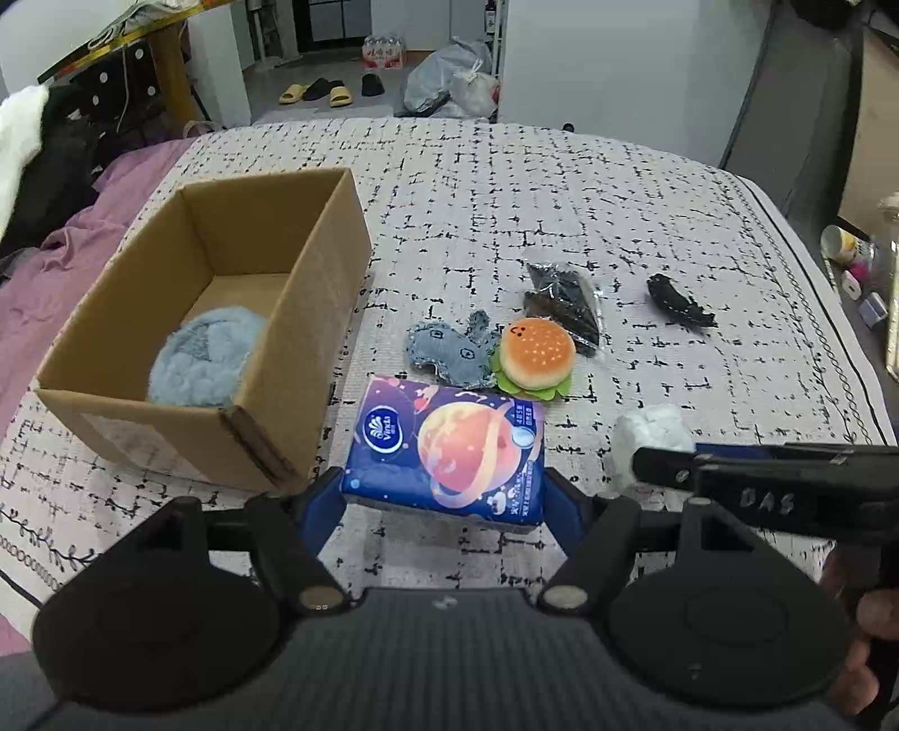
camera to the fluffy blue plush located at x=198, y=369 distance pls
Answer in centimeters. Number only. 18.2
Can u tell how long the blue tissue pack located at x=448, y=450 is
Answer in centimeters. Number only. 6.7
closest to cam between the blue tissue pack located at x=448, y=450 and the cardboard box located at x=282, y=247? blue tissue pack
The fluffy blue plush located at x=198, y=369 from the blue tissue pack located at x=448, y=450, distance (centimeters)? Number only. 13.3
